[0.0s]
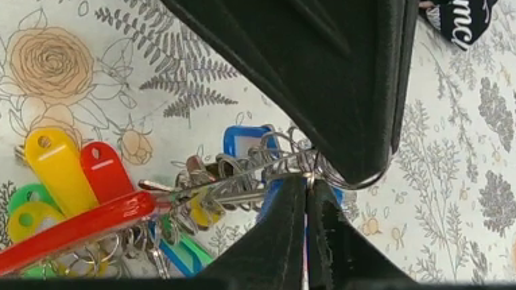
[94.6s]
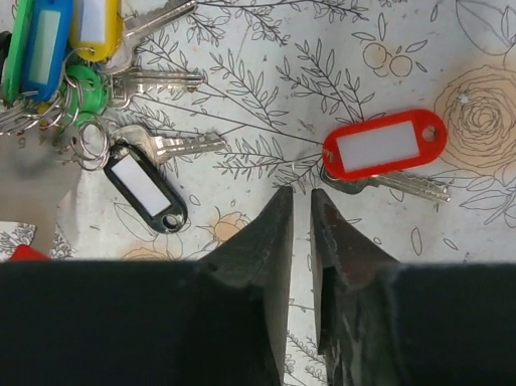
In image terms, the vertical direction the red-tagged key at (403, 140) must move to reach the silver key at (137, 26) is up.
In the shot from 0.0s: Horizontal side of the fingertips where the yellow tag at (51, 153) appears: left
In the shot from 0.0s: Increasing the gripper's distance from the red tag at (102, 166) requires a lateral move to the right.
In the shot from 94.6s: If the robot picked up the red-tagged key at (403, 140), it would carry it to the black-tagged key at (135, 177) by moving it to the left in the frame.
